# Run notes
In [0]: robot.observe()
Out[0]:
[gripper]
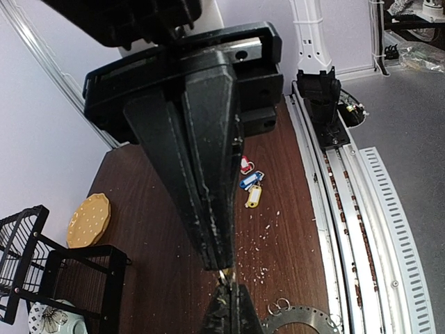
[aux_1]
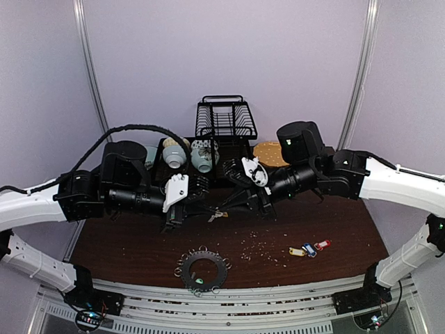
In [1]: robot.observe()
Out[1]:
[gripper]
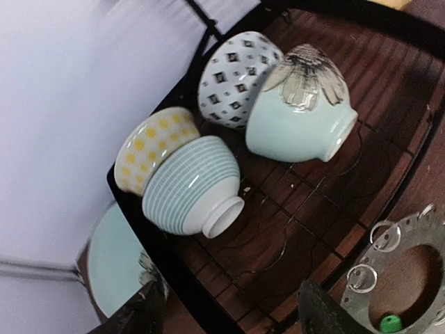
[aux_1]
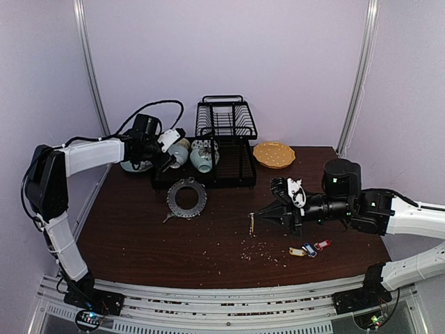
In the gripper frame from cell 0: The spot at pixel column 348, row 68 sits 0.613 meters from the camera.
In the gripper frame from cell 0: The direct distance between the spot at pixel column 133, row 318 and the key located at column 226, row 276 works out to 0.429 meters.
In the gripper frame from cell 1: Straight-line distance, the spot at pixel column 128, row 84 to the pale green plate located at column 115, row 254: 0.258 meters.
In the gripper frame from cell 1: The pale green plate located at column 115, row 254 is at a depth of 0.329 meters.
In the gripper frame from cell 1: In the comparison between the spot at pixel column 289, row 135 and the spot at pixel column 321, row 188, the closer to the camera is the spot at pixel column 289, row 135.
